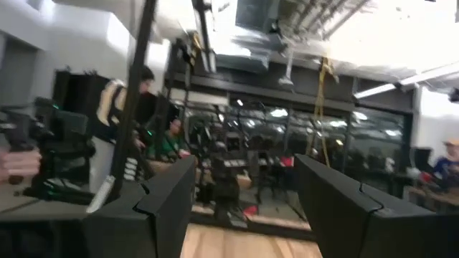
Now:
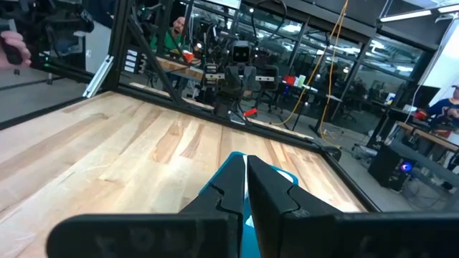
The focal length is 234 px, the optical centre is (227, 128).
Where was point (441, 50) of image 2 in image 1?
[417, 114]
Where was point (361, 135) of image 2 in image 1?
hidden
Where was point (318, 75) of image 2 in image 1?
[315, 151]
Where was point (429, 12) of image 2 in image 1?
[393, 86]
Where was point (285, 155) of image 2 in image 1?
[294, 255]
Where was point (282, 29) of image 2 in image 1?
[270, 115]
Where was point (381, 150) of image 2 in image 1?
hidden
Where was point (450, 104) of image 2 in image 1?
[449, 161]
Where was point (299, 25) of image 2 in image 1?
[284, 110]
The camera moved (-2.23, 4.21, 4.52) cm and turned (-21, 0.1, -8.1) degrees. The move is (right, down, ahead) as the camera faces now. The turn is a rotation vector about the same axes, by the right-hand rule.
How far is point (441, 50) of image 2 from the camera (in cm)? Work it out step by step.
Same point in image 1: (417, 114)
Lens distortion: small
Corrected for the turn = (417, 114) rotated by (21, -0.1, 8.1) degrees = (436, 53)
Parallax in x = 436 - 441 = -5 px, too small to triangulate
Estimated depth: about 440.8 cm
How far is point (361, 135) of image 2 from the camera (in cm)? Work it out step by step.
Same point in image 1: hidden, so can't triangulate
Estimated depth: about 499.1 cm
